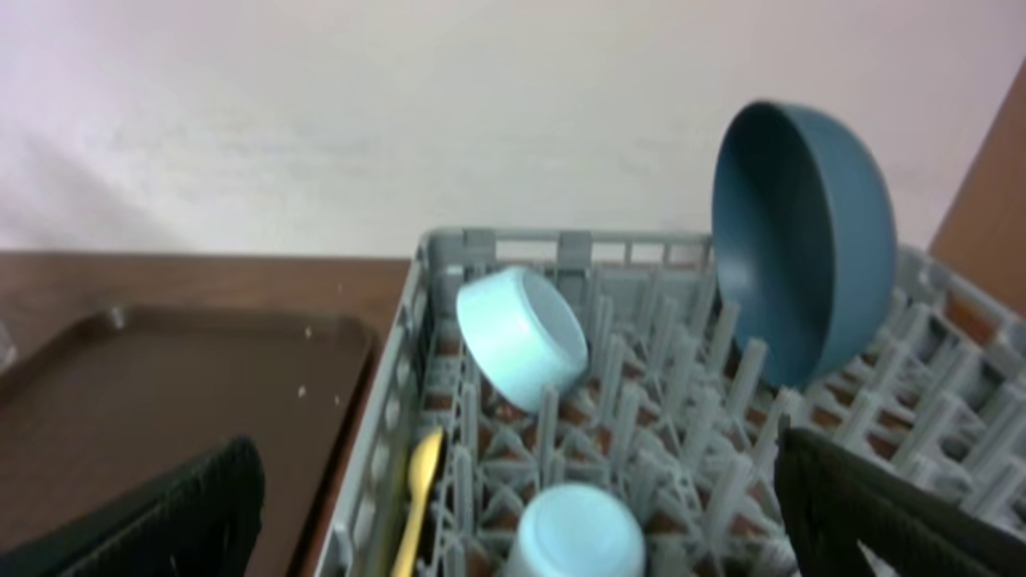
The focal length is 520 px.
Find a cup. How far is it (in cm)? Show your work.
Position in the image: (521, 330)
Edges: (485, 277), (562, 393)
Size in the image = sqrt((562 - 485)**2 + (393 - 277)**2) = 139 px
Physical size ~ 10.3 cm
Distance = focal length * physical size / size in the image = 520 * 10.3 / 139 = 38.5 cm
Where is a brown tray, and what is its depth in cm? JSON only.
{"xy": [154, 382], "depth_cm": 45.3}
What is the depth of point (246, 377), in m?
0.462
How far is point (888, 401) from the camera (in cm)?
43.5
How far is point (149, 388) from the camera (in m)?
0.447
